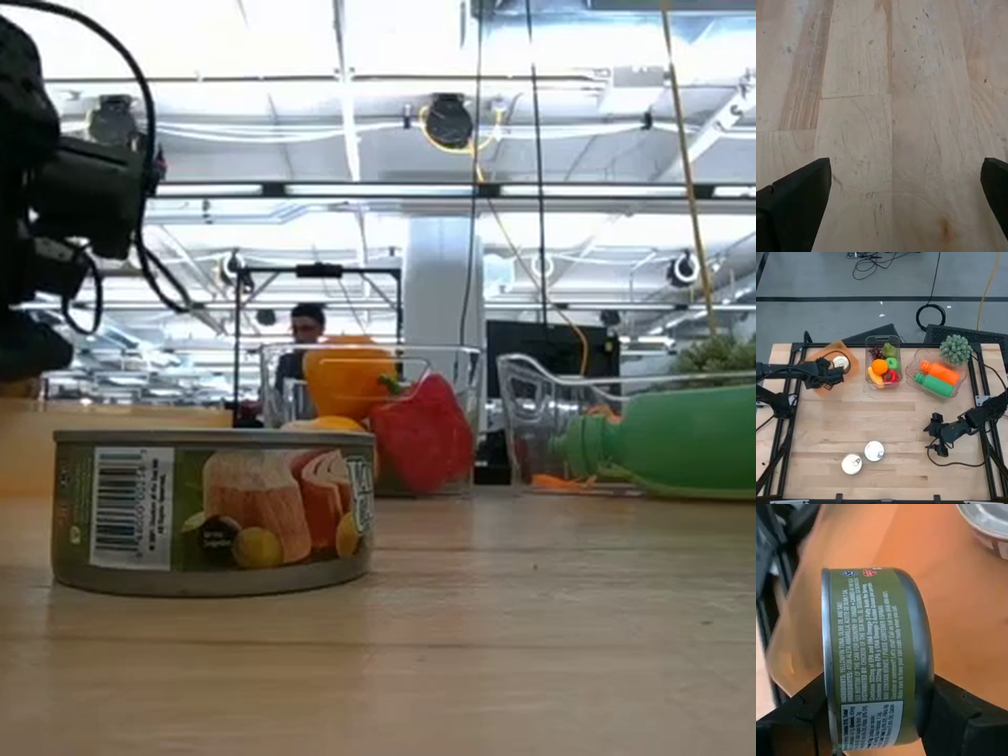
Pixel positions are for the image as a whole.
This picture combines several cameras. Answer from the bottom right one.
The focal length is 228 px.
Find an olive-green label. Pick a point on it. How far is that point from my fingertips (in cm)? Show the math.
Where the fingertips would meet: pixel (872, 672), depth ≈ 11.0 cm
Olive-green label: pixel (874, 644), depth ≈ 7.2 cm
Ahead = object depth − fingertip depth = 7.2 − 11.0 = -3.8 cm
Right of the fingertips ≈ -0.3 cm
Down from the fingertips ≈ -1.5 cm
Total distance = √(ahead² + right² + down²) = √((-3.8)² + (-0.3)² + (-1.5)²) = 4.1 cm
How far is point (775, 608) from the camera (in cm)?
27.6
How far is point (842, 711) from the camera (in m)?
0.073
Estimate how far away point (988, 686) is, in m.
0.146
